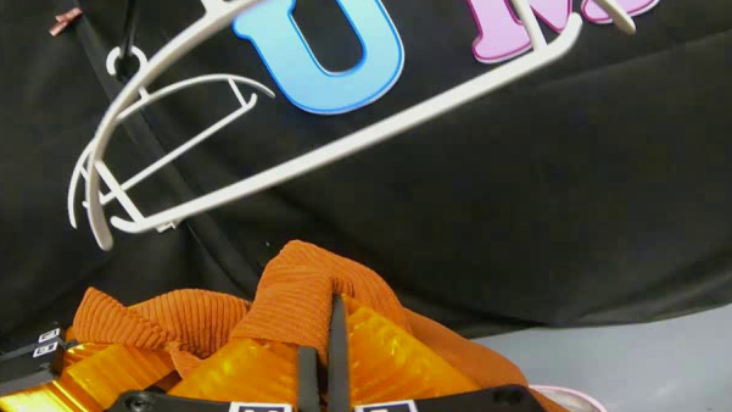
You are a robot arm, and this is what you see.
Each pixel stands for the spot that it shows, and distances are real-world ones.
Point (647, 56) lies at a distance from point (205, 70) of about 36.9 inches.
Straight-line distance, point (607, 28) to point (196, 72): 34.2 inches.
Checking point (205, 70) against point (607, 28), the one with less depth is point (607, 28).
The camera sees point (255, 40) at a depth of 28.2 inches.
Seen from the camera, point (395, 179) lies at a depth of 33.4 inches.
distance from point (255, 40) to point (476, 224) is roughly 26.4 inches
